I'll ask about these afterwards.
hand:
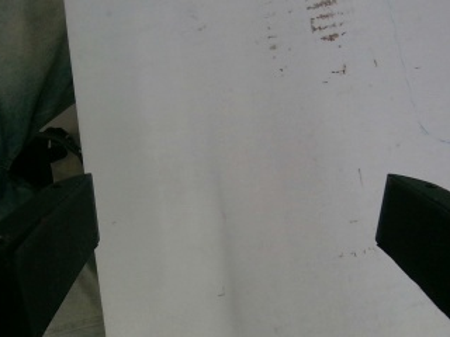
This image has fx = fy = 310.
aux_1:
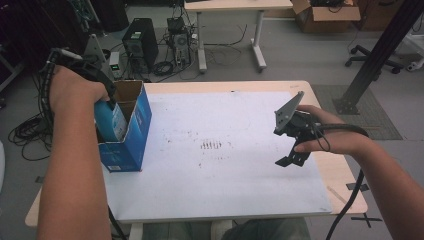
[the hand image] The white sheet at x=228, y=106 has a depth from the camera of 27.3 cm.
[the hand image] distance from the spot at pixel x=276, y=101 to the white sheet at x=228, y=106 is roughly 4.3 cm
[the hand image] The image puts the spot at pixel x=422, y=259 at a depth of 8.2 cm.
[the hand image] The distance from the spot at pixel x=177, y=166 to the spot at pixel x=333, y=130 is 14.2 cm.
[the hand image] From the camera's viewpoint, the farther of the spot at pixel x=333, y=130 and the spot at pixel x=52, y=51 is the spot at pixel x=52, y=51.
